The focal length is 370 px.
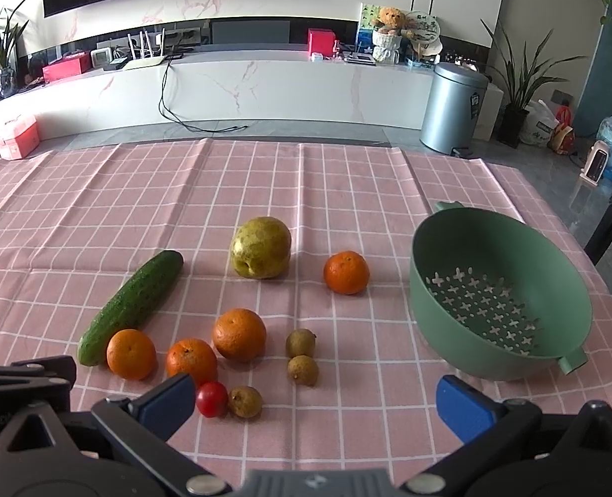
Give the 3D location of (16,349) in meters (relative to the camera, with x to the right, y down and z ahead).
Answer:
(-0.315, 0.098, 0.304)

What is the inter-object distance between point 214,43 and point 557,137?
80.74 inches

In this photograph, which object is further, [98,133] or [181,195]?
[98,133]

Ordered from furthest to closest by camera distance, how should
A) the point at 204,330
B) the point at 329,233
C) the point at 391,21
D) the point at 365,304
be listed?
the point at 391,21, the point at 329,233, the point at 365,304, the point at 204,330

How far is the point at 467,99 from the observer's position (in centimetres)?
143.1

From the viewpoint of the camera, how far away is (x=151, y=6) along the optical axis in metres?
1.52

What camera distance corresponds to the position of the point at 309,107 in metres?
1.73

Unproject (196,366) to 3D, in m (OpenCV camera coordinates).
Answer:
(-0.089, 0.092, 0.280)

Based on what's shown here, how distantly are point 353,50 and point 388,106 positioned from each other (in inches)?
14.42

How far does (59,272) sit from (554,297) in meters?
0.58

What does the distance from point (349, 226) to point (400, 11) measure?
1.65m

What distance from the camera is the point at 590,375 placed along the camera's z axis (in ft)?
1.03

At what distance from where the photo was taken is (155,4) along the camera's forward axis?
1517 mm

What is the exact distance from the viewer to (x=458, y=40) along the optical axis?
5.568ft

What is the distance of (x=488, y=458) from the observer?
58 millimetres

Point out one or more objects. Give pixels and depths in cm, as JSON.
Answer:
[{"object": "checked cloth", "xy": [74, 212], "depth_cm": 48.4}]

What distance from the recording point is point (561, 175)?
1689 millimetres

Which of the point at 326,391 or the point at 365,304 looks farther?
the point at 365,304
